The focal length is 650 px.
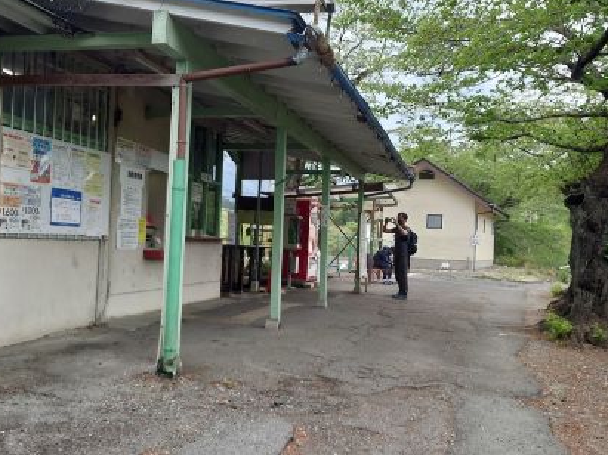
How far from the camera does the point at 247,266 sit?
14.7 metres

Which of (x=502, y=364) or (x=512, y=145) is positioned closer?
(x=502, y=364)

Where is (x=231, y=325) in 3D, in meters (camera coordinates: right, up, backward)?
(-1.00, -1.34, -8.91)

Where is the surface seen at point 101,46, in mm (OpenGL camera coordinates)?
(-1836, 1642, -5805)

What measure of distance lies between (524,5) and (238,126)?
16.9 ft

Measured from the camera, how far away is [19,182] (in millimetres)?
6434

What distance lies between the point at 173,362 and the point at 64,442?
5.50 feet

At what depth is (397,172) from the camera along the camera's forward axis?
47.4 ft

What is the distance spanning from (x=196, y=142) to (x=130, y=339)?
4.59m

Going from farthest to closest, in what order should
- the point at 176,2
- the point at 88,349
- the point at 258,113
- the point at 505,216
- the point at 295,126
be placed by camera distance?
1. the point at 505,216
2. the point at 295,126
3. the point at 258,113
4. the point at 88,349
5. the point at 176,2

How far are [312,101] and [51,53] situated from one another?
125 inches

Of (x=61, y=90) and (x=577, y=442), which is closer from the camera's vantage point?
(x=577, y=442)

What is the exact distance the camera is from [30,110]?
665 cm

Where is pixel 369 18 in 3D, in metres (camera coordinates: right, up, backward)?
(1.18, 3.84, -12.08)

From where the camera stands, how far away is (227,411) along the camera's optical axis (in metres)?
4.89

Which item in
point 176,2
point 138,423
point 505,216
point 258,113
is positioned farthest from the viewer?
point 505,216

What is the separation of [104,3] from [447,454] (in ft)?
14.5

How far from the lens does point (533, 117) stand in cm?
1175

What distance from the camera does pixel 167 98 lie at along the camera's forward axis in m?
9.30

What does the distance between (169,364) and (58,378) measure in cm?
92

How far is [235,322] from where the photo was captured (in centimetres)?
922

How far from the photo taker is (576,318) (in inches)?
411

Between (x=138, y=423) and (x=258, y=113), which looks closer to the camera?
(x=138, y=423)
